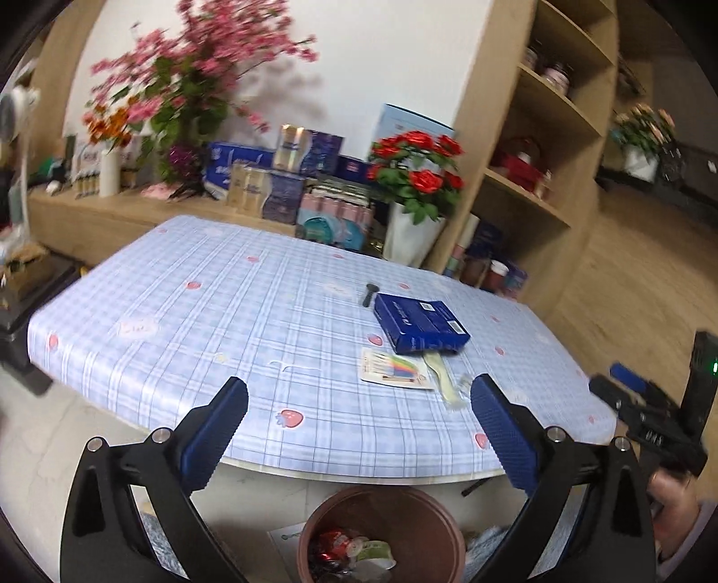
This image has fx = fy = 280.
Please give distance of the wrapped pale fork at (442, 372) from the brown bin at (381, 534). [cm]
Approximately 41.9 centimeters.
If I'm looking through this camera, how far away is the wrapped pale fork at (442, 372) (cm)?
Approximately 39.8 centimeters.
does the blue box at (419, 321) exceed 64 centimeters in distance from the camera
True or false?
False.
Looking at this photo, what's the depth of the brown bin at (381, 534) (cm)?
Approximately 44.3 centimeters.
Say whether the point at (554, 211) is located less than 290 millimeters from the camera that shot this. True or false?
False.
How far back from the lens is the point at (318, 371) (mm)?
Approximately 351 millimeters.
